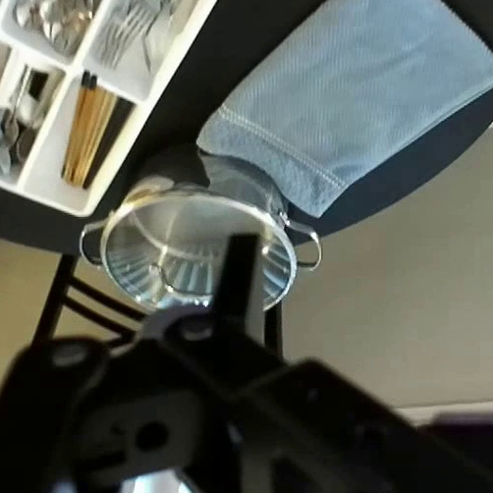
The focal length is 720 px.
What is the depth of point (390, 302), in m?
1.416
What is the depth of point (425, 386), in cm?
126.8
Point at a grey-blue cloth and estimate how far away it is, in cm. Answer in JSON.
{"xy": [382, 65], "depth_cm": 84.4}
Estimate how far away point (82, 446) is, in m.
0.095
